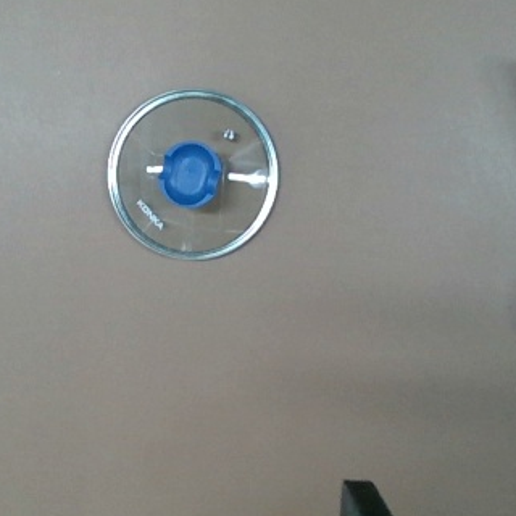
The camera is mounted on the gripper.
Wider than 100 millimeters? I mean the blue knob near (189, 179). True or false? false
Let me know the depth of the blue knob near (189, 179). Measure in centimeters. 58.1
